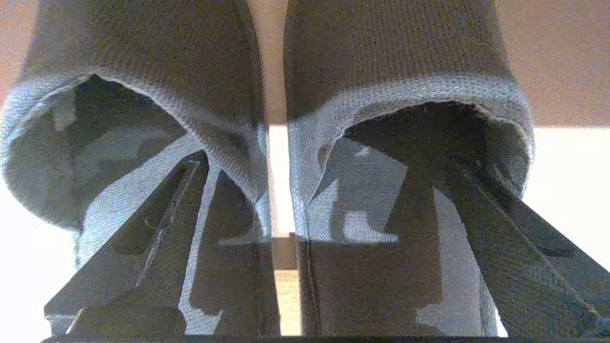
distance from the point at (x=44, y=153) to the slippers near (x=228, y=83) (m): 0.079
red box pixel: no red box in view
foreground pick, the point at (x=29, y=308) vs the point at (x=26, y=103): point at (x=26, y=103)
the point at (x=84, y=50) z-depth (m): 0.088
